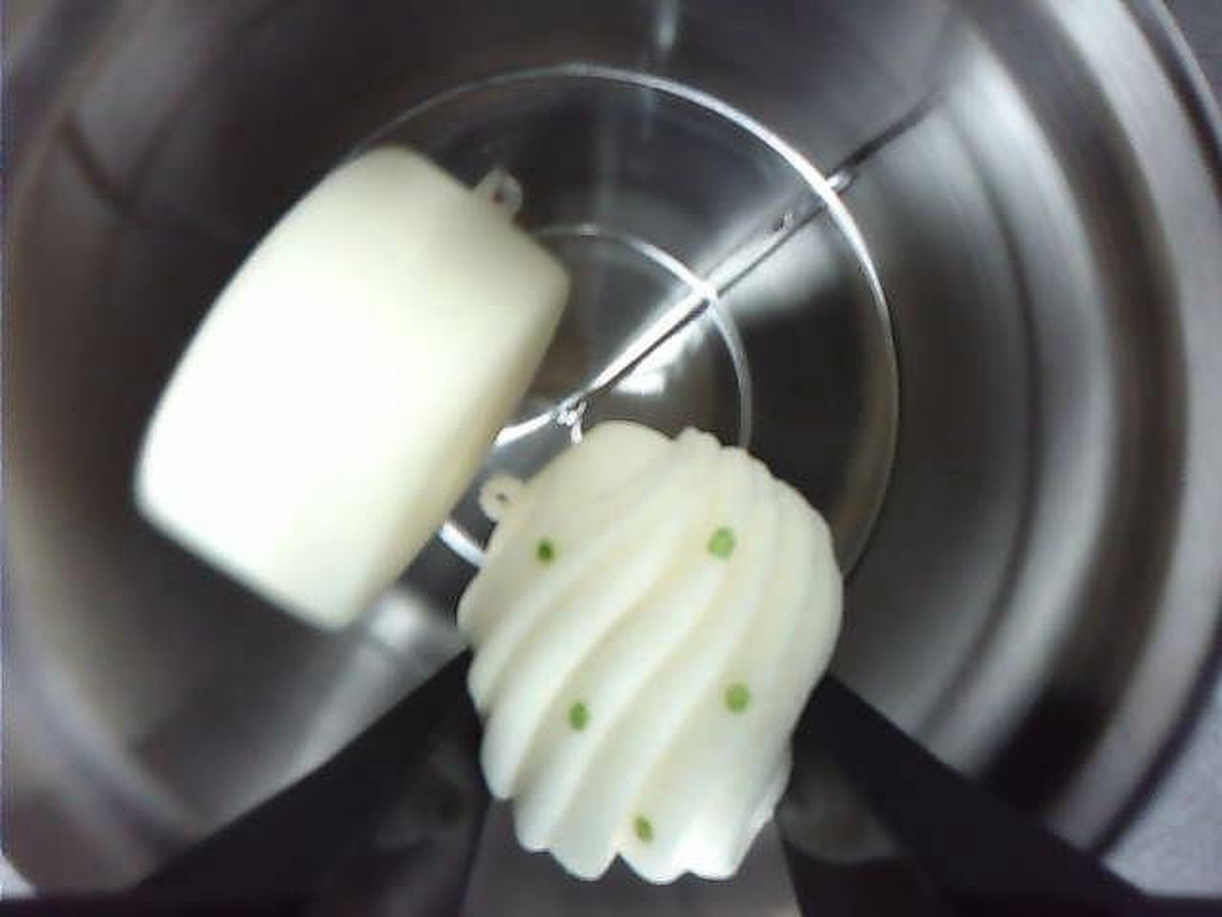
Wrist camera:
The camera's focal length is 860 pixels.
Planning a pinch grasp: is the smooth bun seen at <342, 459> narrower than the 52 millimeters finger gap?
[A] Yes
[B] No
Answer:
A
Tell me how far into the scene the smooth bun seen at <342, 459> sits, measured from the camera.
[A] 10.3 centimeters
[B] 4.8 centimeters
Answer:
A
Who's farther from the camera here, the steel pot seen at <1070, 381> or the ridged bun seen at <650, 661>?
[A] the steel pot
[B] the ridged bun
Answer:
A
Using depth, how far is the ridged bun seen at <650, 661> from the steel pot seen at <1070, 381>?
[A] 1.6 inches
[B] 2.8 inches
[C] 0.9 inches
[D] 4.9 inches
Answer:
B
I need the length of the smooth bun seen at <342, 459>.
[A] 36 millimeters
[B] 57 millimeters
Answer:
B
